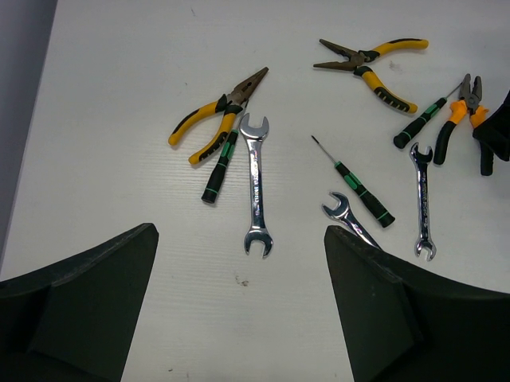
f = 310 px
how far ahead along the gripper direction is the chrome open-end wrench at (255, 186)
0.171 m
